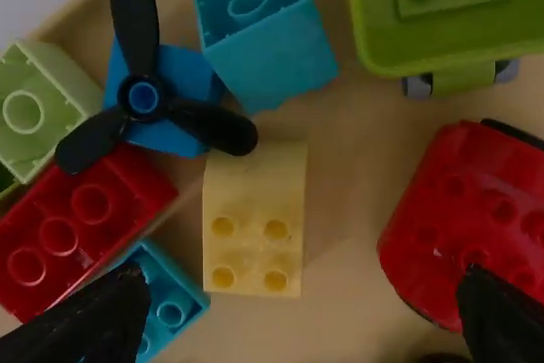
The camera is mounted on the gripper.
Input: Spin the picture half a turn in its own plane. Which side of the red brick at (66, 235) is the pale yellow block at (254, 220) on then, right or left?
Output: Left.
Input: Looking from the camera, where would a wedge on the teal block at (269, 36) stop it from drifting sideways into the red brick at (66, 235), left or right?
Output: Left.
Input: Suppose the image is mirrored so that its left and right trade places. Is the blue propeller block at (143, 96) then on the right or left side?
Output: Right.
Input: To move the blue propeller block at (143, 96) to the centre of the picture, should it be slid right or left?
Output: Right.
